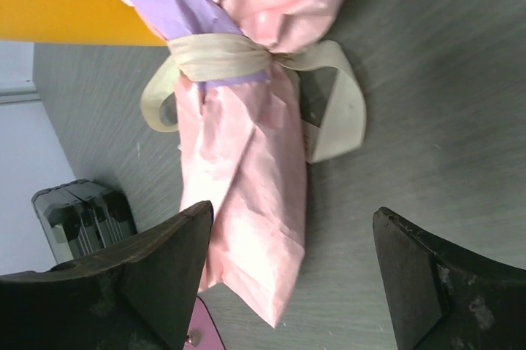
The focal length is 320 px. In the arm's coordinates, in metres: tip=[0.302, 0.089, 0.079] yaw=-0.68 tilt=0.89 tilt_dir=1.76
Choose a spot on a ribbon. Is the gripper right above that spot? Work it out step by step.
Ribbon: pixel (213, 57)
Spot straight below the gripper: (366, 176)
Gap right in the picture ≈ -0.055 m
Gap up in the picture ≈ 0.068 m
Picture right, in the arm's axes = (cos(yaw), sin(yaw)) = (cos(-0.68), sin(-0.68)) = (0.778, -0.629)
Picture up, in the arm's axes = (-sin(yaw), cos(yaw)) = (0.629, 0.778)
Move = gap right × picture right + gap up × picture up = -0.055 × (0.778, -0.629) + 0.068 × (0.629, 0.778) = (0.000, 0.087) m
Goal = tip + move = (0.302, 0.089) + (0.000, 0.087) = (0.302, 0.176) m
Length of the move = √(0.000² + 0.087²) = 0.087 m
Lined up (within 0.02 m)? 0.087 ≥ 0.02, so no
